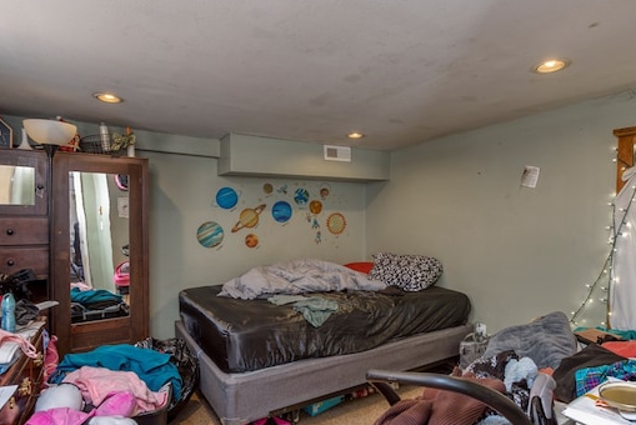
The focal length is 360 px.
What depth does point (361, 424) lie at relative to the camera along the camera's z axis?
2.43 metres

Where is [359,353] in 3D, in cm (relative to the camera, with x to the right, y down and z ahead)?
(30, 103, 259)

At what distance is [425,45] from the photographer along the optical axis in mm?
1643

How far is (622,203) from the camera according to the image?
219cm

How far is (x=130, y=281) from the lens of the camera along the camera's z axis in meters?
2.82

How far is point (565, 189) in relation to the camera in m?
2.52

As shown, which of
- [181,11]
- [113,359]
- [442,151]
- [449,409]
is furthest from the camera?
[442,151]

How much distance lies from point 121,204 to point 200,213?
0.85 meters

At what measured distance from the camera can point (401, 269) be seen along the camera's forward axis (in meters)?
3.48

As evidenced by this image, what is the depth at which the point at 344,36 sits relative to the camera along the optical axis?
1.58m

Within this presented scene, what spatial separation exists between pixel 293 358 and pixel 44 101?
2394 millimetres

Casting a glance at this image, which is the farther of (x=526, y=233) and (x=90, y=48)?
(x=526, y=233)

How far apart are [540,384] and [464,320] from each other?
2475mm

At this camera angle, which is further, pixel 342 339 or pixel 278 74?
pixel 342 339

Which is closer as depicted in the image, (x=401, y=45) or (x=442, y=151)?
(x=401, y=45)

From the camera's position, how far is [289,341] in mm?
2346

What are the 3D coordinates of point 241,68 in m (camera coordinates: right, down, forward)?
(-0.40, -0.75, 1.92)

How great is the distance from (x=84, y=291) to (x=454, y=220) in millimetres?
3119

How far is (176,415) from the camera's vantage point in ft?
8.09

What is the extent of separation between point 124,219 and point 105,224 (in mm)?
131

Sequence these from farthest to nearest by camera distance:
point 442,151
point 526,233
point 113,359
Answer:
point 442,151, point 526,233, point 113,359

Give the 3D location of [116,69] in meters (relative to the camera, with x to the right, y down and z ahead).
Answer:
(-1.05, -0.75, 1.94)

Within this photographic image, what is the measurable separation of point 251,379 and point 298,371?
1.02ft
